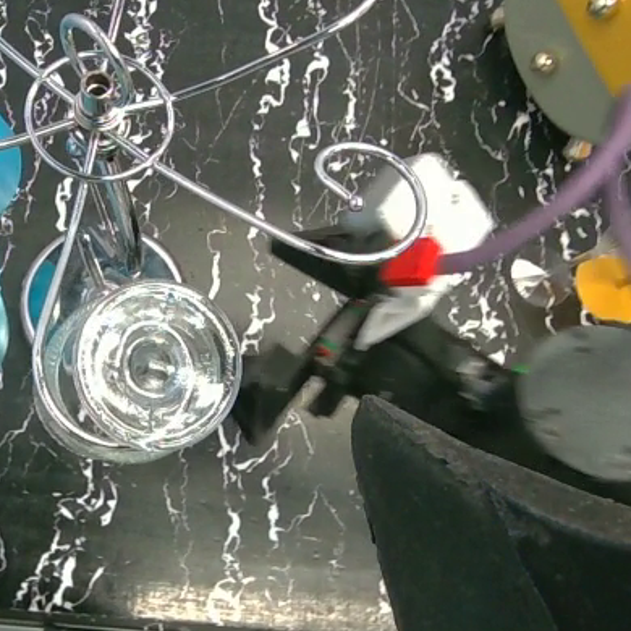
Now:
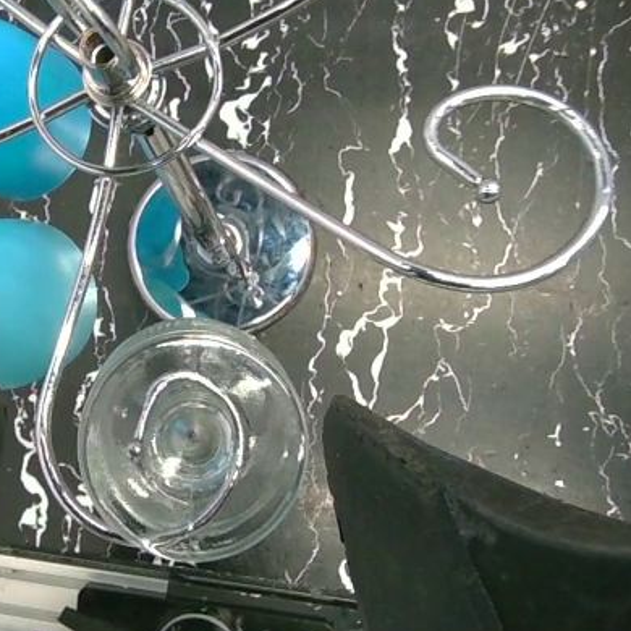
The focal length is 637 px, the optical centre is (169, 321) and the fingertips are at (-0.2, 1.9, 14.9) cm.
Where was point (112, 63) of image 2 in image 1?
[105, 96]
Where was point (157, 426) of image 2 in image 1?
[128, 355]
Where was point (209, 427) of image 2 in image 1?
[164, 359]
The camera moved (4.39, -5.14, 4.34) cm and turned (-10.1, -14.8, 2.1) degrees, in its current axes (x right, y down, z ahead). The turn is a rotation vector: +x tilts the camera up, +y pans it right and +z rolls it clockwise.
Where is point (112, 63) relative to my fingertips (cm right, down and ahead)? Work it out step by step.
In image 1: (105, 96)
Lens distortion: small
Corrected for the turn = (105, 96) rotated by (10.1, 14.8, -2.1) degrees = (261, -43)
Disparity in x = 261 - 112 = 149 px
Pixels from centre = 261 - 169 = 92 px
Depth = (focal length * move right - pixels from centre * move ahead) / disparity = (637 * 4.39 - 92 * 4.34) / 149 = (2796.43 - 399.28) / 149 = 2397.15 / 149 = 16.1 cm
Right of the camera = (x - centre x) * depth / focal length = (112 - 169) * 16.1 / 637 = -1.4 cm
Down from the camera = (y - centre y) * depth / focal length = (63 - 321) * 16.1 / 637 = -6.5 cm
Offset = (right, down, depth) - fingertips = (-1.4, -6.5, 16.1) - (-0.2, 1.9, 14.9) = (-1.2, -8.4, 1.2) cm
If I closed now, would that point be between the fingertips? no
